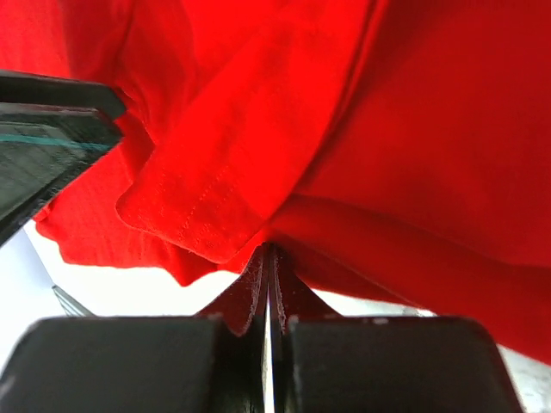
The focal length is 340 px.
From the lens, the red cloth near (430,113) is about 0.08m away.
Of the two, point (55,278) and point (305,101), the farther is point (55,278).
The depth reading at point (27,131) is 0.10m.
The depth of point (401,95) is 0.08m.
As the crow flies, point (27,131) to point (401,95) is 0.11m.
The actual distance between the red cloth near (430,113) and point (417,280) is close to 0.05m.
